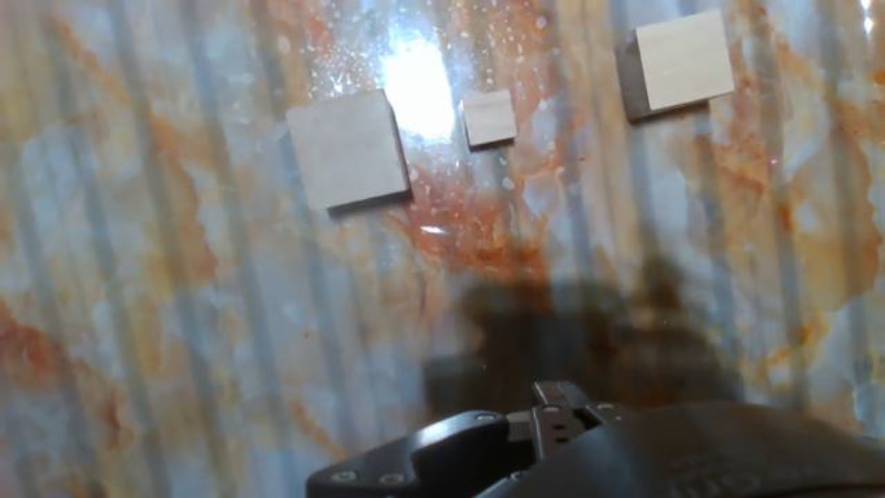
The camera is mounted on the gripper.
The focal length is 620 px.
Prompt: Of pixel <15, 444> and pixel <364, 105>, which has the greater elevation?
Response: pixel <364, 105>

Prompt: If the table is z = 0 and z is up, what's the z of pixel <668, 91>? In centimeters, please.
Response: 4.8 cm

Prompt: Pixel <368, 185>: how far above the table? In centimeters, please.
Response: 6.1 cm

